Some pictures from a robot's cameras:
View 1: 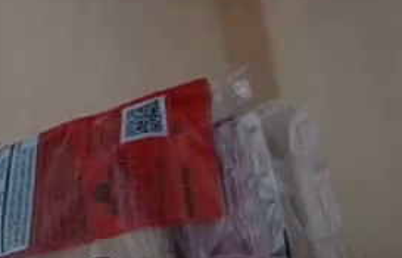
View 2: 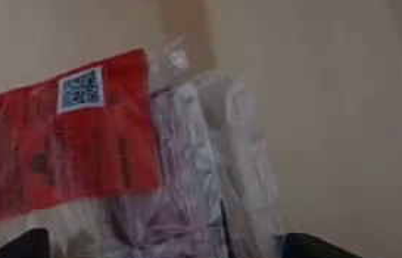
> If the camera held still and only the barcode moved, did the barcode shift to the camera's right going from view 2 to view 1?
yes
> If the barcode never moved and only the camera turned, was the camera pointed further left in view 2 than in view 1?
no
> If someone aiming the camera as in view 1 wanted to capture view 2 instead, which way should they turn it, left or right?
right
